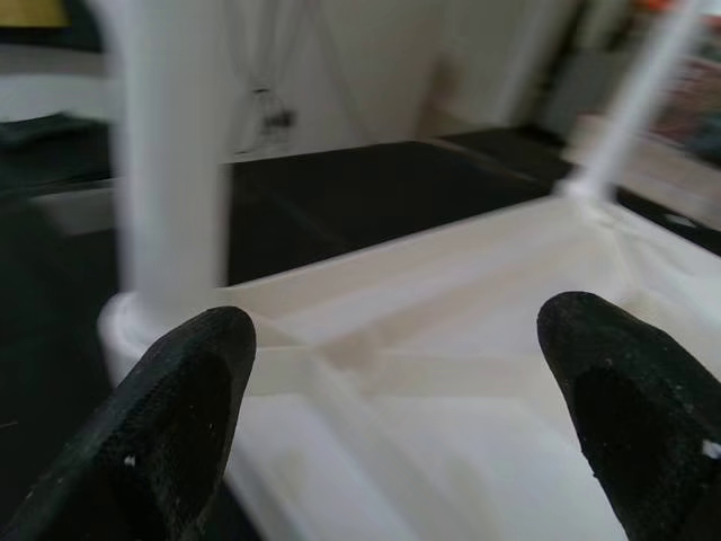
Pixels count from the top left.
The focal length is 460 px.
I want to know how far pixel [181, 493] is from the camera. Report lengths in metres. 0.068
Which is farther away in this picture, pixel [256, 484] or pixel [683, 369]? pixel [256, 484]
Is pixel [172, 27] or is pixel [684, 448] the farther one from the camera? pixel [172, 27]
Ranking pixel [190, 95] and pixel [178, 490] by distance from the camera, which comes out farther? pixel [190, 95]
